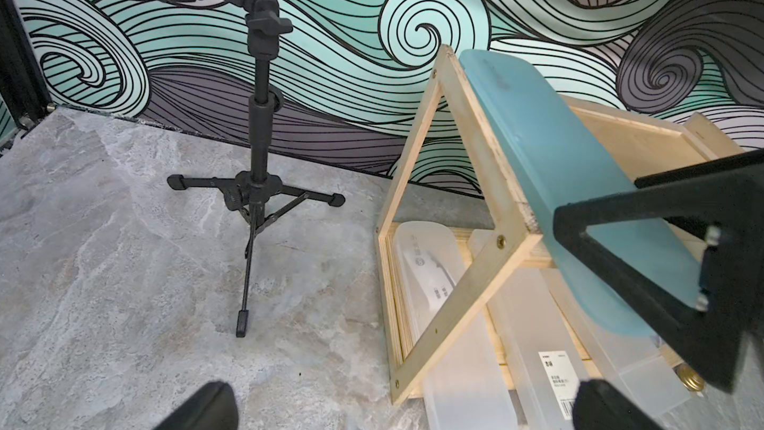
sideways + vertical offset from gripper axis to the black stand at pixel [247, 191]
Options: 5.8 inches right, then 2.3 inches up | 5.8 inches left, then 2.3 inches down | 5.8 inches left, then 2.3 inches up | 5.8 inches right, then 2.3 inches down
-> 5.8 inches left, then 2.3 inches down
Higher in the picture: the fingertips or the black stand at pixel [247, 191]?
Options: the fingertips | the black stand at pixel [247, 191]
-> the black stand at pixel [247, 191]
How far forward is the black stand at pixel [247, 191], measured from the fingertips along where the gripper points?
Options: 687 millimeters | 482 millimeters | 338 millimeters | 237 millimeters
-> 237 millimeters
